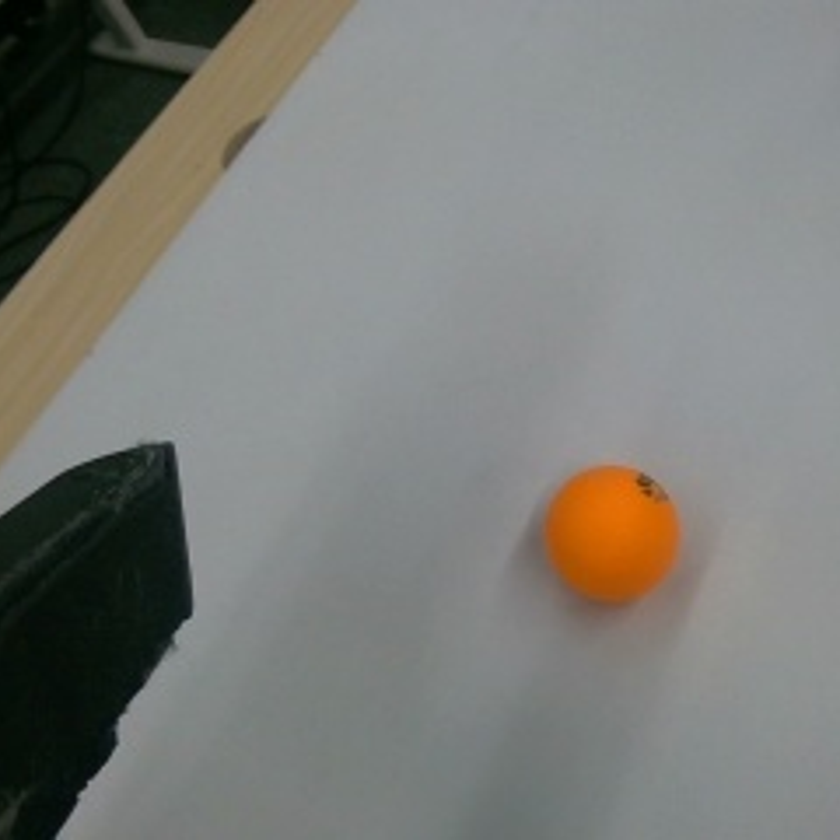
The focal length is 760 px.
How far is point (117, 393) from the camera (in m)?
0.33
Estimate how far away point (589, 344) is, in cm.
29.2
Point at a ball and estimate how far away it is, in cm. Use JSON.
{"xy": [610, 533], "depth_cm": 21.6}
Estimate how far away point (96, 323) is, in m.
0.37
